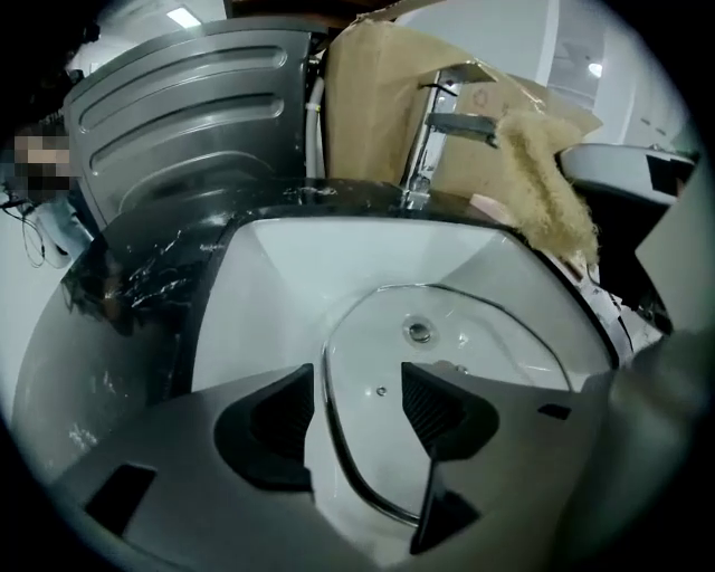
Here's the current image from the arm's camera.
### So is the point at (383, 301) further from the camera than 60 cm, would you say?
no

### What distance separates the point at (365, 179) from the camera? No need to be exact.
26 cm

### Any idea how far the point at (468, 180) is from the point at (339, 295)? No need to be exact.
34 cm

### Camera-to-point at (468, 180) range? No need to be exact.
28 cm

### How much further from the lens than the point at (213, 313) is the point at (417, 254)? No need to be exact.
16 cm

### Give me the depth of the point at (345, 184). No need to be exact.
21 cm

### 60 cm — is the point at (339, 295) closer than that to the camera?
yes

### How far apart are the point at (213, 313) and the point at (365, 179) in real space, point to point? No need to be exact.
29 cm

